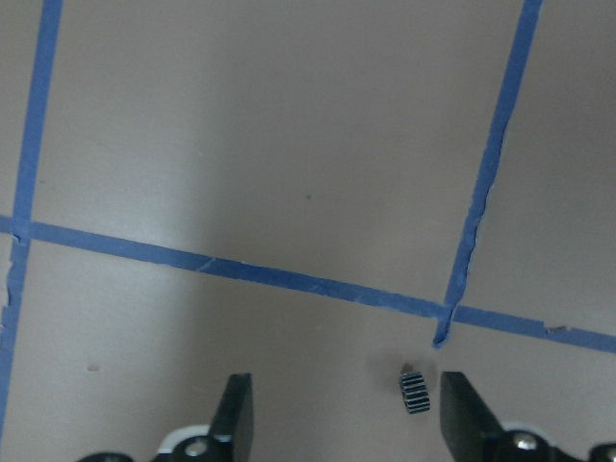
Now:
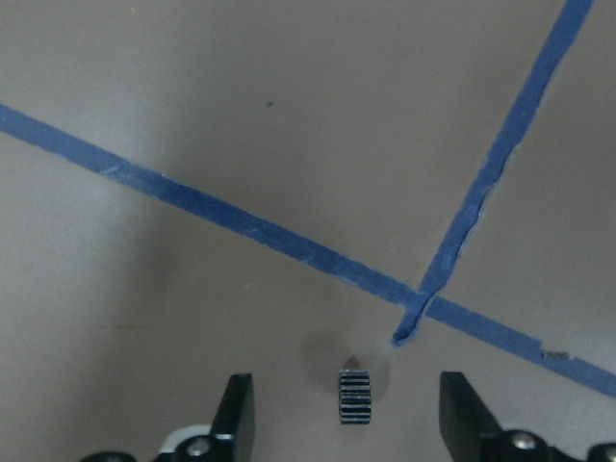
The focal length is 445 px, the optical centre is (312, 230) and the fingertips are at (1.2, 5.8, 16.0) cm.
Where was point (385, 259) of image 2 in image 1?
[415, 287]
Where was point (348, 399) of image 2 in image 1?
[411, 394]
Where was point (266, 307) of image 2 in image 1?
[334, 340]
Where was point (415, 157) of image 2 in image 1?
[420, 210]
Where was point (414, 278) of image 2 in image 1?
[439, 296]
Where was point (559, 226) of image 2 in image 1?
[536, 236]
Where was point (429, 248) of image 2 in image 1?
[445, 272]
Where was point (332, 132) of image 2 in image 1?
[356, 206]
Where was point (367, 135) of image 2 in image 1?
[381, 203]
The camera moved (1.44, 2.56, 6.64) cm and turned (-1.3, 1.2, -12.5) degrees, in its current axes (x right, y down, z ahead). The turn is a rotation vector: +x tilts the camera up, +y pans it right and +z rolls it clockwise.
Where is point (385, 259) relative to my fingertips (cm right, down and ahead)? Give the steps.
Same point in image 1: (415, 287)
Lens distortion: small
Corrected for the turn = (415, 287) rotated by (1.3, -1.2, 12.5) degrees = (391, 296)
Parallax in y = 296 - 259 = 37 px
Pixels from centre = 296 - 230 = 66 px
Depth = (focal length * move down - pixels from centre * move ahead) / parallax = (445 * 2.56 - 66 * 6.64) / 37 = (1139.2 - 438.24) / 37 = 700.96 / 37 = 18.9 cm
Right of the camera = (x - centre x) * depth / focal length = (385 - 312) * 18.9 / 445 = 3.1 cm
Down from the camera = (y - centre y) * depth / focal length = (259 - 230) * 18.9 / 445 = 1.2 cm
From the fingertips = (right, down, depth) - fingertips = (3.1, 1.2, 18.9) - (1.2, 5.8, 16.0) = (1.9, -4.6, 2.9) cm
Would the fingertips close on that exact spot? no
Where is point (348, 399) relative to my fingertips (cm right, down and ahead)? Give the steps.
Same point in image 1: (411, 394)
Lens distortion: small
Corrected for the turn = (411, 394) rotated by (1.3, -1.2, 12.5) degrees = (364, 398)
Parallax in x = 364 - 348 = 16 px
Pixels from centre = 364 - 312 = 52 px
Depth = (focal length * move right - pixels from centre * move ahead) / parallax = (445 * 1.44 - 52 * 6.64) / 16 = (640.8 - 345.28) / 16 = 295.52 / 16 = 18.5 cm
Right of the camera = (x - centre x) * depth / focal length = (348 - 312) * 18.5 / 445 = 1.5 cm
Down from the camera = (y - centre y) * depth / focal length = (399 - 230) * 18.5 / 445 = 7.0 cm
From the fingertips = (right, down, depth) - fingertips = (1.5, 7.0, 18.5) - (1.2, 5.8, 16.0) = (0.3, 1.2, 2.5) cm
Would the fingertips close on that exact spot? no
